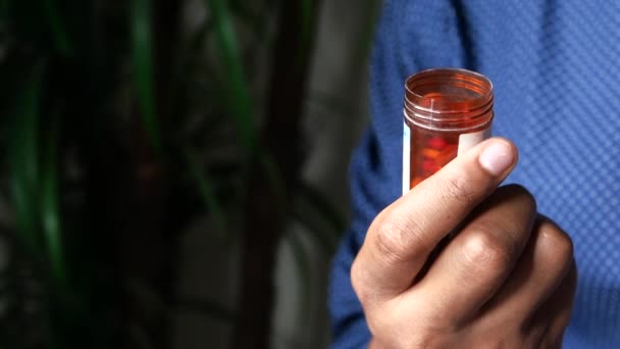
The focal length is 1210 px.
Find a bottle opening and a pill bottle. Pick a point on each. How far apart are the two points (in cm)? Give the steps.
Bottle opening: at (449, 99), depth ≈ 45.0 cm
Pill bottle: at (443, 119), depth ≈ 43.5 cm
Gap across the image ≈ 0.9 cm
Depth gap = 45.0 - 43.5 = 1.5 cm
Straight-line distance = √(gap across the image² + depth gap²) = √(0.9² + 1.5²) = 1.7 cm
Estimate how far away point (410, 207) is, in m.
0.436
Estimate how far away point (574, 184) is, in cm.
60.7
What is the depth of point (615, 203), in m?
0.597
